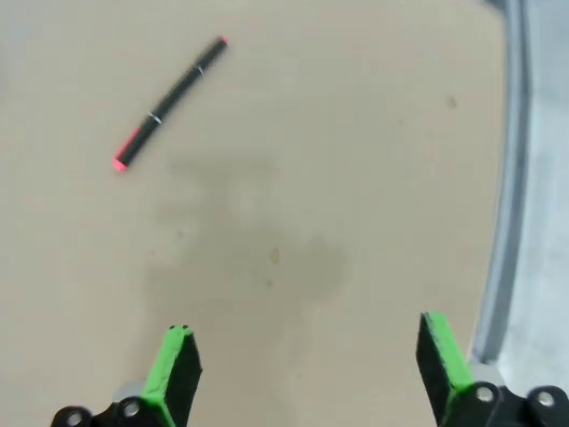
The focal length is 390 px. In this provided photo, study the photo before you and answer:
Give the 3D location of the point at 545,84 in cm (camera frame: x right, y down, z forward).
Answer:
(107.4, -55.7, 130.5)

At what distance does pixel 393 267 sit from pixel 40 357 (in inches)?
12.61

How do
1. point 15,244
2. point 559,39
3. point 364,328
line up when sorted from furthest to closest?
point 559,39 > point 364,328 > point 15,244

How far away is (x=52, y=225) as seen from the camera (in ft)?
0.889

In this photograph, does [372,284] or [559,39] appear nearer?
[372,284]

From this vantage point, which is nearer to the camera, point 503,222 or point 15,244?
point 15,244

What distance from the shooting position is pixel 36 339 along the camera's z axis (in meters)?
0.268

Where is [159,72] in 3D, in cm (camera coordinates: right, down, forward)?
(-10.0, -11.3, 28.8)

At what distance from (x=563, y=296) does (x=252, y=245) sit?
4.418 ft

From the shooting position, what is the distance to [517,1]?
4.697 ft

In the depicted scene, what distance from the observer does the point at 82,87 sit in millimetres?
274

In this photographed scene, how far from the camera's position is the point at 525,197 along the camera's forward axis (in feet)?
4.557

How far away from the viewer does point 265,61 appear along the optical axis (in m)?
0.308

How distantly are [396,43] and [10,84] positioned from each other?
0.346 meters

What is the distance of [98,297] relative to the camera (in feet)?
0.921

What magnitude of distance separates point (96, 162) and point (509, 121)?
1.641 meters

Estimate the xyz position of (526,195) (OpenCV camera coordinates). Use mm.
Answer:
(987, -88, 1384)

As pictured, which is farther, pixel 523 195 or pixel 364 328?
pixel 523 195

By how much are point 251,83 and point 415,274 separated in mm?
223

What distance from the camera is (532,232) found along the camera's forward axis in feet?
4.370

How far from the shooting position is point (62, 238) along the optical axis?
0.273 metres

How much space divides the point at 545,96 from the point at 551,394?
167.6 centimetres

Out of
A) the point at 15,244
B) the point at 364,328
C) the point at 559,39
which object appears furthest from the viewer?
the point at 559,39
